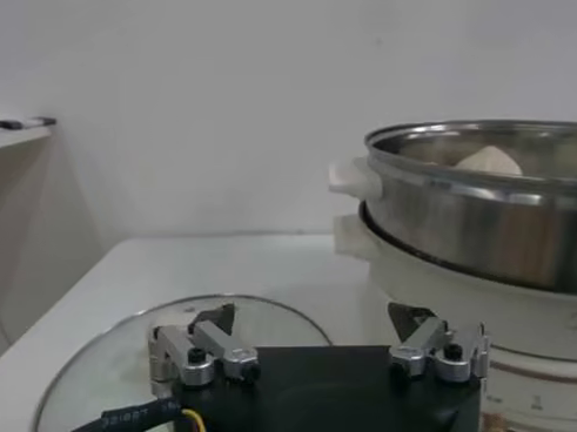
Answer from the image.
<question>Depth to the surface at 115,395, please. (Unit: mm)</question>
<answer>362</answer>
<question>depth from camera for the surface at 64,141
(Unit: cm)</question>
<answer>66.7</answer>
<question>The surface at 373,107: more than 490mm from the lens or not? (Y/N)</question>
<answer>Y</answer>
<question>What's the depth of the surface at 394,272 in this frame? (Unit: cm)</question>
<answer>33.0</answer>
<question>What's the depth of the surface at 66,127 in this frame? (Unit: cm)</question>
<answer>65.9</answer>
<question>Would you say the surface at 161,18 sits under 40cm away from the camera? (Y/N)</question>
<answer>N</answer>
